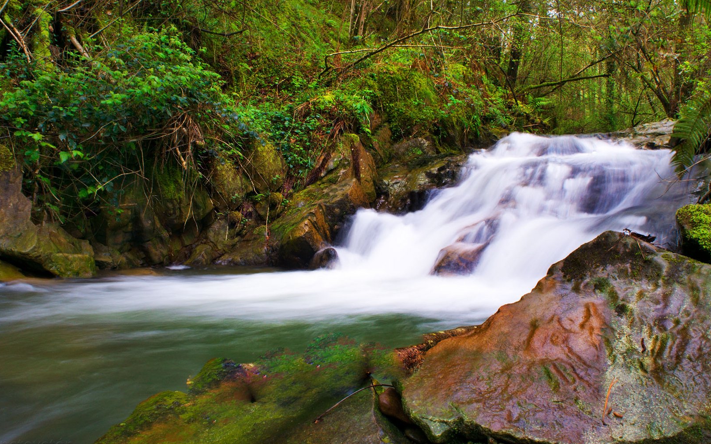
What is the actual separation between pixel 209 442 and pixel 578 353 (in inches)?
77.7

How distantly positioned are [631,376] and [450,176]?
638cm

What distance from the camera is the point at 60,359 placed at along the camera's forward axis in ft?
10.2

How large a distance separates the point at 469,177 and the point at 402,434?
6728 mm

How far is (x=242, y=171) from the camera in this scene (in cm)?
720

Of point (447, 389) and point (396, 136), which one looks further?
point (396, 136)

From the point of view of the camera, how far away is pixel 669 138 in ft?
27.7

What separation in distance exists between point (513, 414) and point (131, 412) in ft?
6.96

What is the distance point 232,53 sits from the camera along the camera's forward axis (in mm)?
8975

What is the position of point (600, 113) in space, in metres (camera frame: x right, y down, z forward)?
(8.08, -3.60, 13.81)

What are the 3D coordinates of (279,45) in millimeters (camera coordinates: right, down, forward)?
(-1798, -4189, 9844)

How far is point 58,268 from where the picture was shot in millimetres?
5429

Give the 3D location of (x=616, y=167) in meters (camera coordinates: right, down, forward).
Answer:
(4.38, -0.91, 7.03)

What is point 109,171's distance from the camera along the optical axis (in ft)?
19.5

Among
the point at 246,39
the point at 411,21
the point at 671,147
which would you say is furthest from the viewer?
the point at 411,21

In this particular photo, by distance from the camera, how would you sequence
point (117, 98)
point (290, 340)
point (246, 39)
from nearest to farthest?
point (290, 340) → point (117, 98) → point (246, 39)

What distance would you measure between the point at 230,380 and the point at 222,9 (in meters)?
8.23

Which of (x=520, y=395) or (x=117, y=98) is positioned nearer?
(x=520, y=395)

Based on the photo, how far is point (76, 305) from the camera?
455cm

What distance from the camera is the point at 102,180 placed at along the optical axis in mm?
5896

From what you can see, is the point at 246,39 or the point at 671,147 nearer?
the point at 671,147

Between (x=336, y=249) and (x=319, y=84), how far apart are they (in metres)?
3.92

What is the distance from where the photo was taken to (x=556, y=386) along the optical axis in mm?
2094
